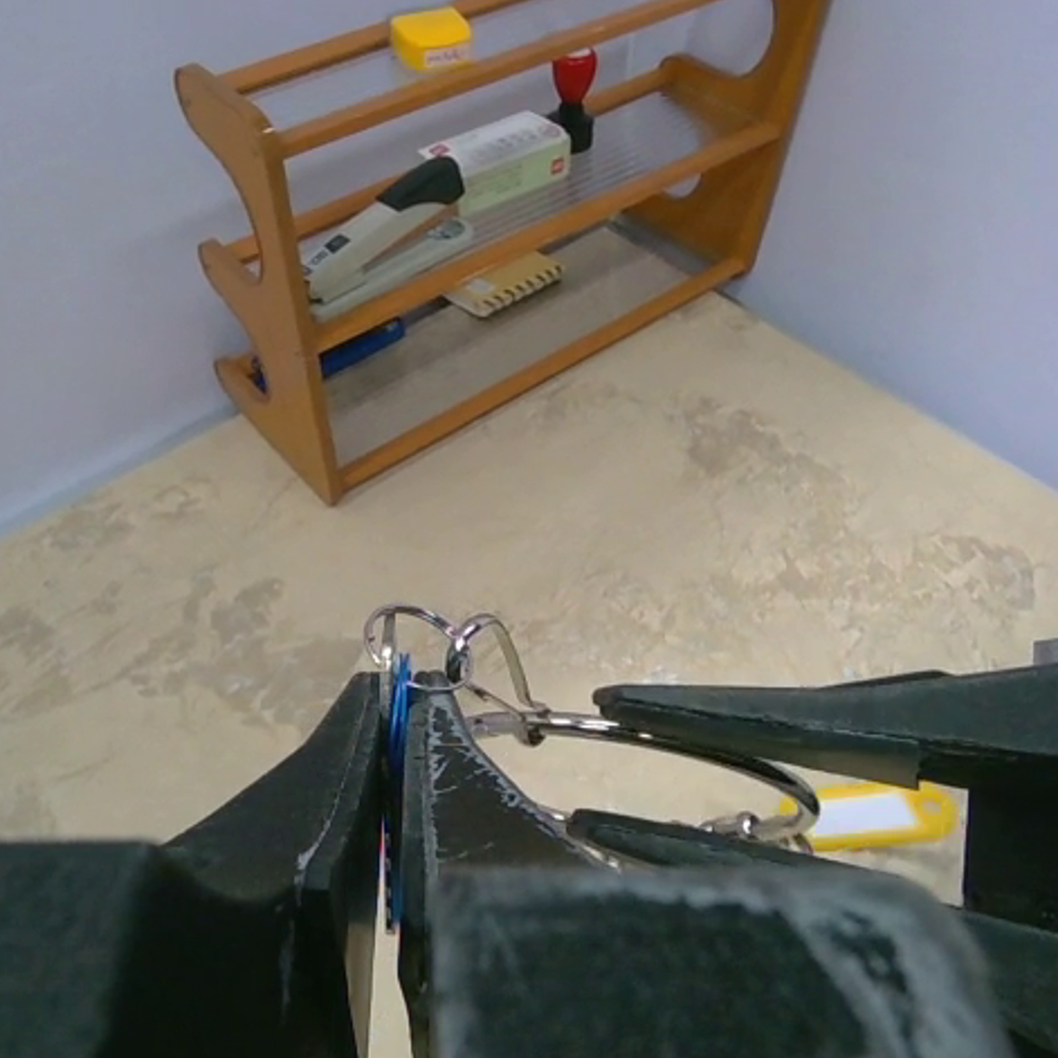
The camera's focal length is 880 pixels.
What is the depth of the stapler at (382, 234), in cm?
59.4
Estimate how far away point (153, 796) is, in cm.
55.3
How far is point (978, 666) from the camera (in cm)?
57.4
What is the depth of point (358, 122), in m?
0.491
